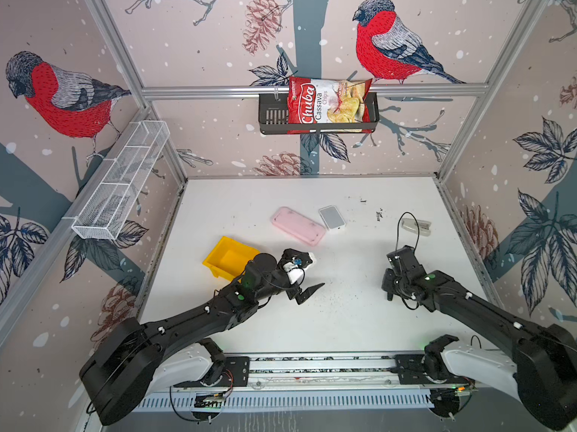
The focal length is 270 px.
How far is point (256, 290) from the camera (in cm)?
62.4
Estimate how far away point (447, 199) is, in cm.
119.8
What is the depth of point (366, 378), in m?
0.740
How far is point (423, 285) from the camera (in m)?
0.618
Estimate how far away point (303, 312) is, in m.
0.853
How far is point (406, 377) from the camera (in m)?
0.733
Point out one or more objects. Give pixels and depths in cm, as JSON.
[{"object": "small grey white box", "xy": [332, 219], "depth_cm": 106.2}]
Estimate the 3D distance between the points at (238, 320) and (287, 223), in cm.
48.7
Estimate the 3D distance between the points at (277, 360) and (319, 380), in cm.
12.7
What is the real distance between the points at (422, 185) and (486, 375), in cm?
82.1
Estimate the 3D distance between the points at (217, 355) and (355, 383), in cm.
37.9
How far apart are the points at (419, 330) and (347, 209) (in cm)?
49.2
